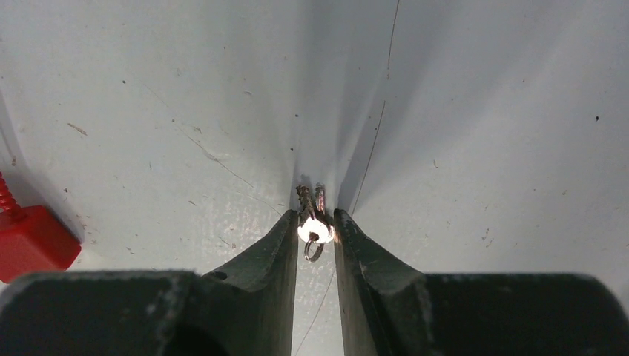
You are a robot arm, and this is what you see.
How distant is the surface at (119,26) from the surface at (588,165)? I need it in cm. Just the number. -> 18.7
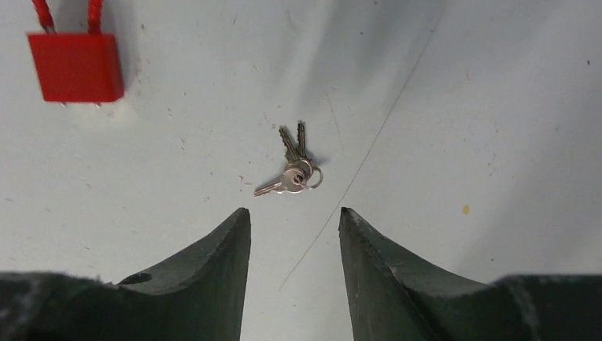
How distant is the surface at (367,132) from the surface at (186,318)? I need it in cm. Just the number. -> 14.6
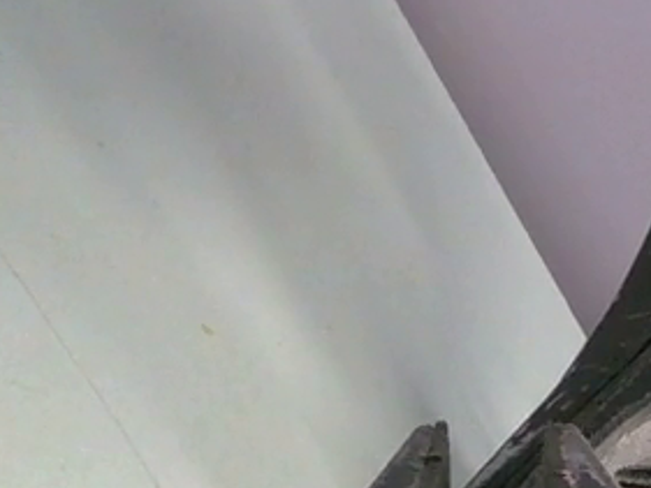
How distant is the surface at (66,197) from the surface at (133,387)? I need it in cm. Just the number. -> 8.7
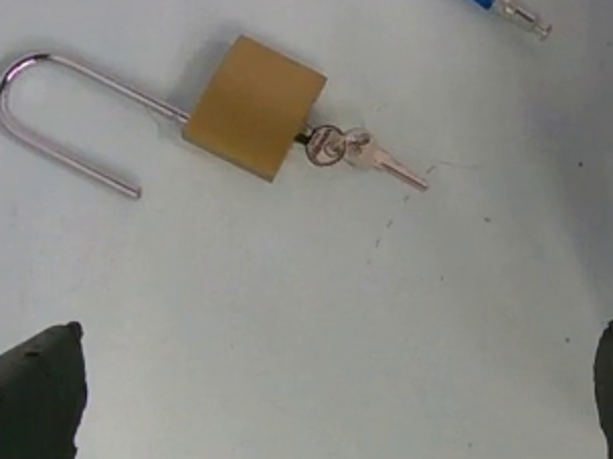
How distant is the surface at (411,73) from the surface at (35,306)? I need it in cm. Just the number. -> 20.4
